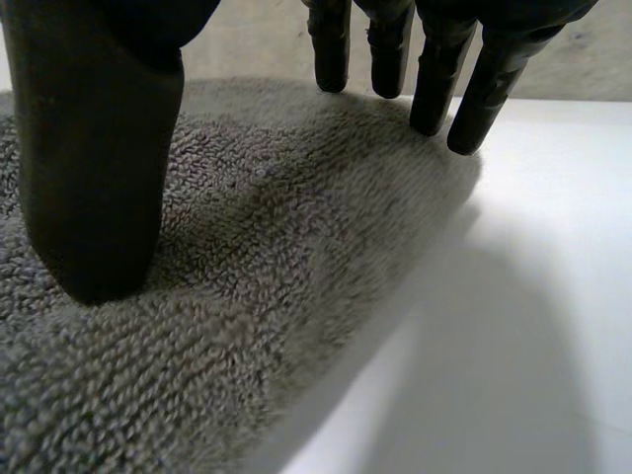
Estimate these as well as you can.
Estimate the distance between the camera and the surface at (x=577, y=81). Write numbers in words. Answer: Twenty inches.
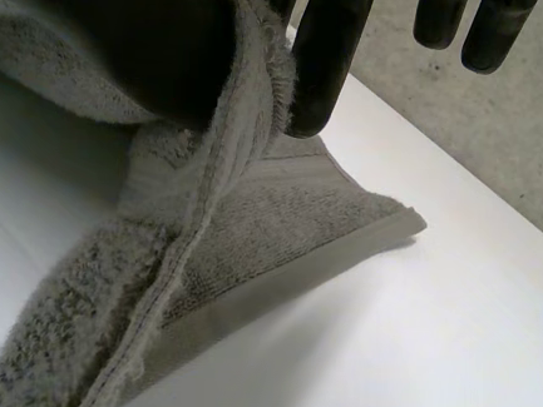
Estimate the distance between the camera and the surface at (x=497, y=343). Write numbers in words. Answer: Fourteen inches.
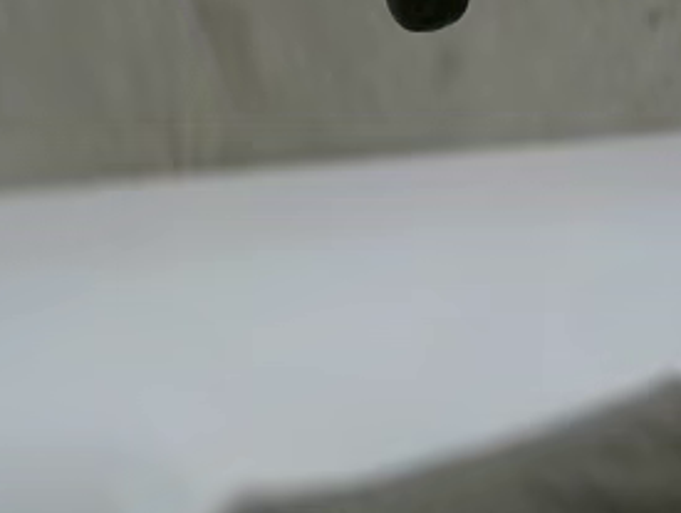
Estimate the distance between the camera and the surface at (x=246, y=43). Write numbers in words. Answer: Twenty-eight inches.
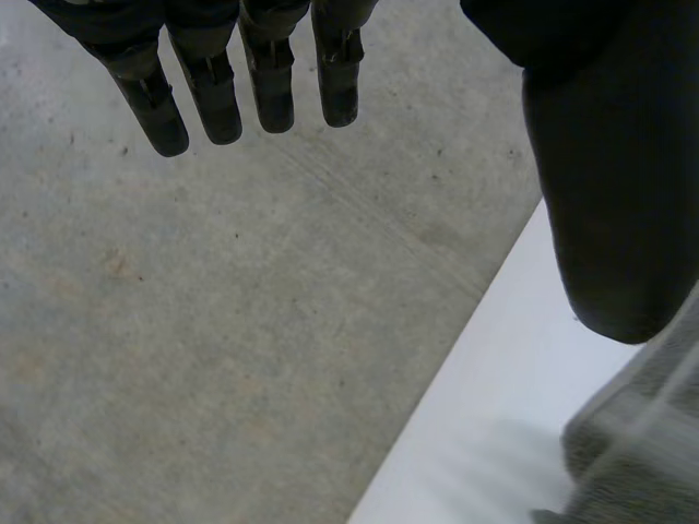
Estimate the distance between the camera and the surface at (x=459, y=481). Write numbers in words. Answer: Fifteen inches.
